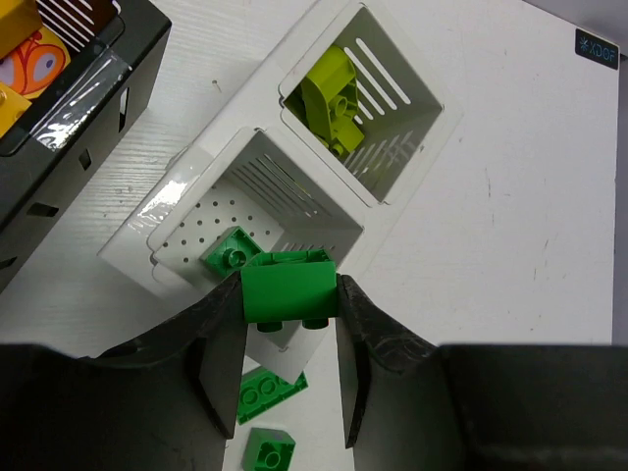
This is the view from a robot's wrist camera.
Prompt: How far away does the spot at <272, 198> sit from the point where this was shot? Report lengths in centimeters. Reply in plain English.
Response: The spot at <272, 198> has a depth from the camera of 25.7 cm.

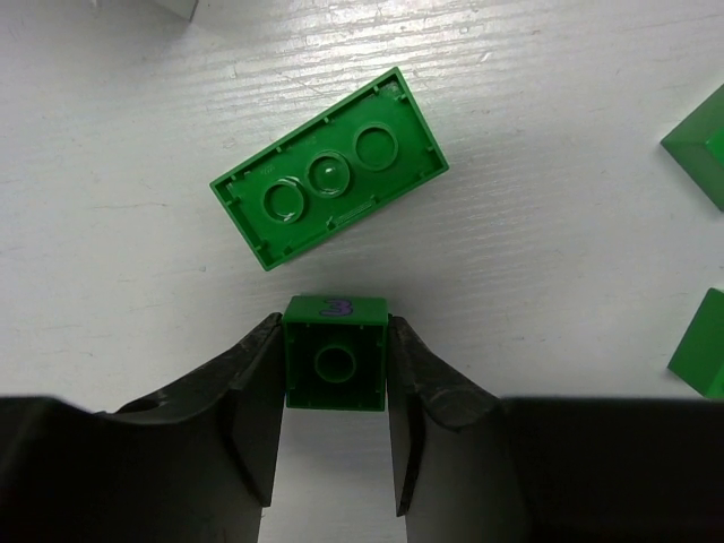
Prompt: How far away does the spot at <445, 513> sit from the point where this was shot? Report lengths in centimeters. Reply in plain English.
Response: The spot at <445, 513> has a depth from the camera of 6.3 cm.

